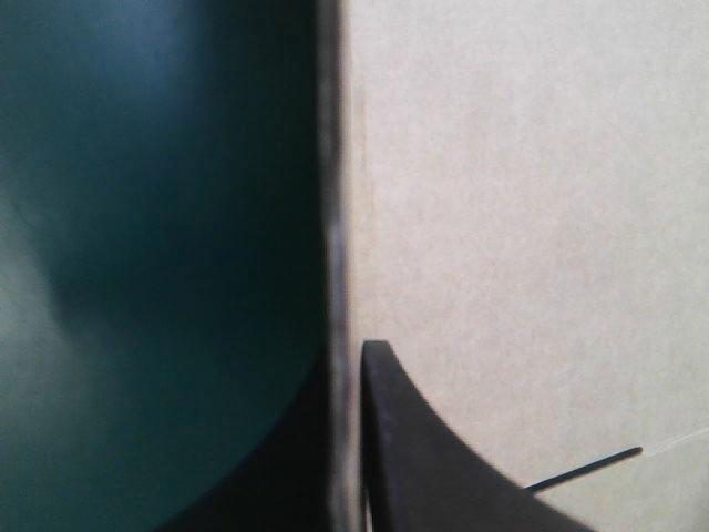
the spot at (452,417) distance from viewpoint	187 mm
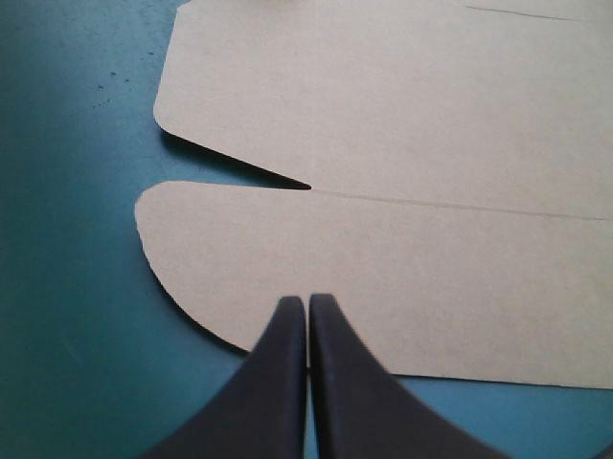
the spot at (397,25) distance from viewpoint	348 mm
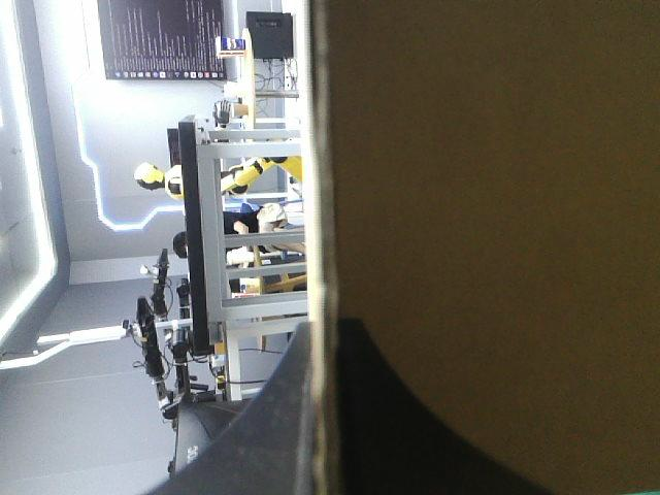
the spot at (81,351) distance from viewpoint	4022 mm
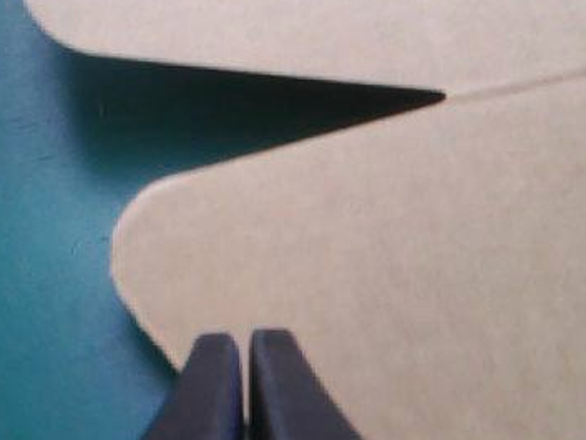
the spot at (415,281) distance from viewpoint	224 mm
